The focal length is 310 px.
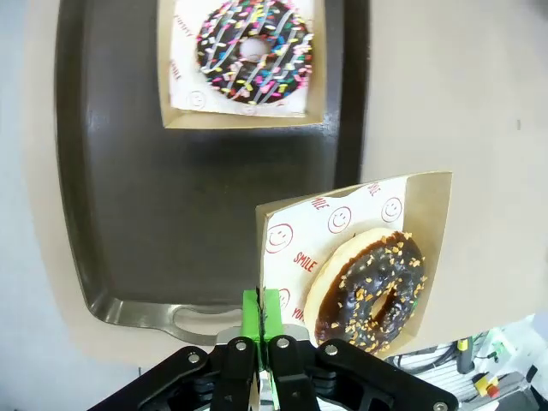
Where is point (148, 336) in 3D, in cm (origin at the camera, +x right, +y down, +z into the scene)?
(-14.9, 15.4, 34.6)

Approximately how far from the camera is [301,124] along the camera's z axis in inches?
10.12

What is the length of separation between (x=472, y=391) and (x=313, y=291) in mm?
1087

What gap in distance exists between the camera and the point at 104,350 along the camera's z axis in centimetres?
34.8

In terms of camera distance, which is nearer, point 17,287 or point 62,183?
point 62,183

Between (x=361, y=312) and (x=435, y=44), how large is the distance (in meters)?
0.30

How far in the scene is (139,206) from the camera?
29.2cm

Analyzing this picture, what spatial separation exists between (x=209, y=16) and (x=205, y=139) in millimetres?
112

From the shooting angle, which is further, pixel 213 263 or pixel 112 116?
pixel 213 263

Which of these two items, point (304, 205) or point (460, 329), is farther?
point (460, 329)

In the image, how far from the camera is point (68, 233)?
0.919ft

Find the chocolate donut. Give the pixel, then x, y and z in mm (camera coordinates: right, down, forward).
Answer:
(371, 289), at (56, 43, 161)

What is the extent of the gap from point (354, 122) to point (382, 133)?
0.159 feet

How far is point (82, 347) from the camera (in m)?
0.34

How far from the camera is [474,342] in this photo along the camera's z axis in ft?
2.07

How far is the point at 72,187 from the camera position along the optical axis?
0.27 m

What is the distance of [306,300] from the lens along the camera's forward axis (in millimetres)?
171

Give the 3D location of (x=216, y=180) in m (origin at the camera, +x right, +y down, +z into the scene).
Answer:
(-0.050, -0.030, 0.293)
